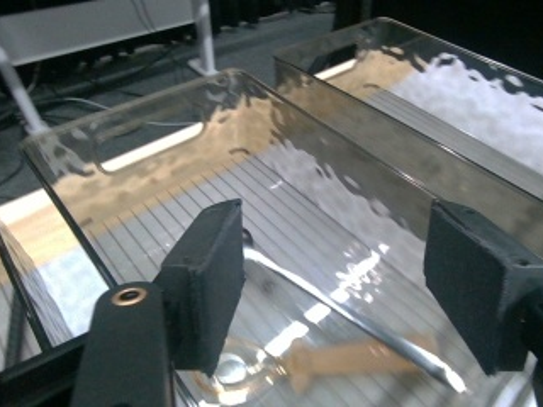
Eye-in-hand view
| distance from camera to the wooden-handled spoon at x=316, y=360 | 20 centimeters |
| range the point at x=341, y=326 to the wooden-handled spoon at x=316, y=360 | 3 centimeters |
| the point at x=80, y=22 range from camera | 134 centimeters |
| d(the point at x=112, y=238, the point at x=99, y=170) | 5 centimeters |
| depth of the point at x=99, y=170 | 26 centimeters |
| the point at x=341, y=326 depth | 22 centimeters |
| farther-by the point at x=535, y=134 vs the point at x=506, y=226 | 10 centimeters |
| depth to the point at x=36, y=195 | 29 centimeters |
